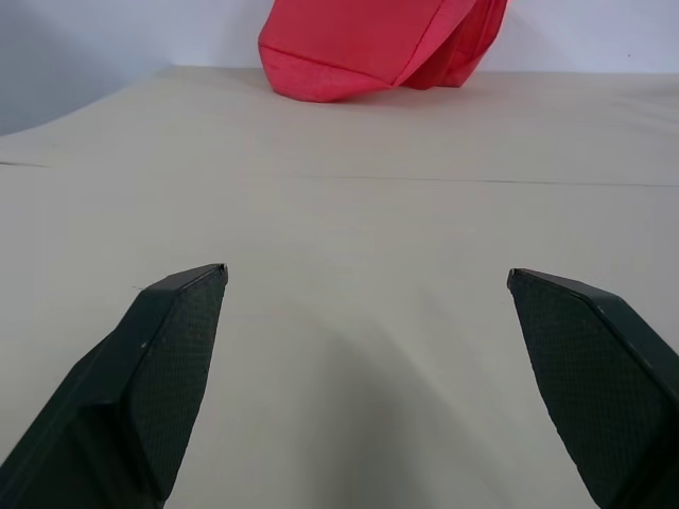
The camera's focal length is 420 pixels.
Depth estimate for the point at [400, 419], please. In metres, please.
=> That's 0.124 metres.
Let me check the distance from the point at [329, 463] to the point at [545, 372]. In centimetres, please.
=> 6.1 centimetres or so.
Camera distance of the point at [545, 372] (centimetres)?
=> Close to 8.6 centimetres.
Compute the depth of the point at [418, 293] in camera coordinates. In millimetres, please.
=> The camera is 171 millimetres from the point at [418, 293].
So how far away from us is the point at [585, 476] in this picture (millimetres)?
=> Around 72 millimetres.
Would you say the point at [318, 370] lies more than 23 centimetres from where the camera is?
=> no
